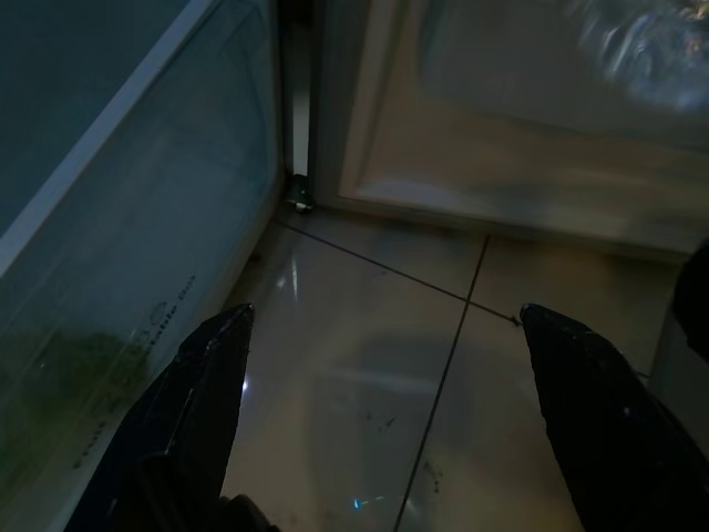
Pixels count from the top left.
The depth gap between the spot at pixel (180, 449) and the farther spot at pixel (154, 146) is 18.8 centimetres.
Measured from the camera, the spot at pixel (174, 464) is 6.6 centimetres away.
Looking through the camera, the spot at pixel (83, 389) is about 29.2 centimetres away.
Between the spot at pixel (308, 188) and the spot at pixel (557, 324), the one lying at greater depth is the spot at pixel (308, 188).
The camera depth at the spot at pixel (438, 396) is 49.0 centimetres.
